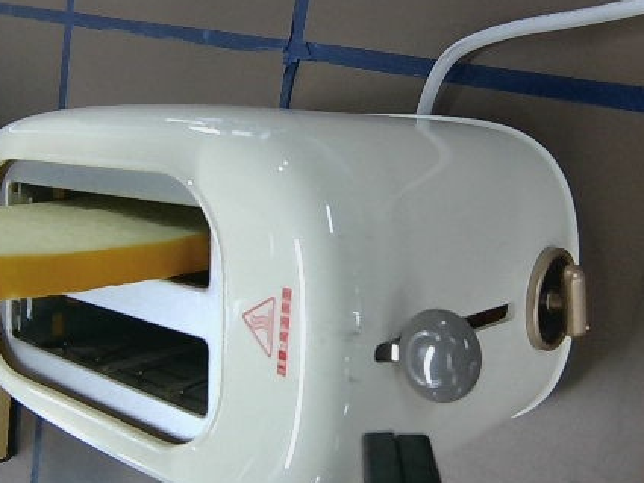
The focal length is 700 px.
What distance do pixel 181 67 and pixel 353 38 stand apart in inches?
5.74

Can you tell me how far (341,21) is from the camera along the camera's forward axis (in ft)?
1.22

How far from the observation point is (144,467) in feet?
0.79

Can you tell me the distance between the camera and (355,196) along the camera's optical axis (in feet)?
0.64

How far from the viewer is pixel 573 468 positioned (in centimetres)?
30.6

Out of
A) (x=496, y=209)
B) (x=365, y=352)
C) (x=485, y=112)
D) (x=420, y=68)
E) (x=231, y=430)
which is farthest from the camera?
(x=420, y=68)

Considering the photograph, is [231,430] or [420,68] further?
[420,68]

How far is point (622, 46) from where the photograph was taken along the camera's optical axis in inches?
10.87

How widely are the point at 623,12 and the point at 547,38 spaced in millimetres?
34

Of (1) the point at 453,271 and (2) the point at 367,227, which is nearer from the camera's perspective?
(2) the point at 367,227

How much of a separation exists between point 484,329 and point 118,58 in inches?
14.92

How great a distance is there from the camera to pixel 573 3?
0.945 feet

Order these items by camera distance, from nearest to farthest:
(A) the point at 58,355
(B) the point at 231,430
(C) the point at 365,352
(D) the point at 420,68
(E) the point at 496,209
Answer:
(C) the point at 365,352
(B) the point at 231,430
(E) the point at 496,209
(A) the point at 58,355
(D) the point at 420,68

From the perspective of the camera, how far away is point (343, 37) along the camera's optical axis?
37.0 cm

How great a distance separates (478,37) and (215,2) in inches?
7.52

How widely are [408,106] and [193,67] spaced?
0.17 meters

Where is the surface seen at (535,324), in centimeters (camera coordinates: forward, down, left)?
(24.9, 3.0, -7.7)

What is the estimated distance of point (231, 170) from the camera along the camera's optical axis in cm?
20.0

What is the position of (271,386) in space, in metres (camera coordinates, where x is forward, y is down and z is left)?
(0.195, 0.040, 0.014)

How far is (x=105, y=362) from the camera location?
0.29 metres

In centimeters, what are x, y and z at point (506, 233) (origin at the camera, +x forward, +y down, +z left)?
(24.0, -0.3, -6.4)

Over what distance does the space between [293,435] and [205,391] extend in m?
0.06

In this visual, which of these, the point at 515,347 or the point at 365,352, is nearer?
the point at 365,352
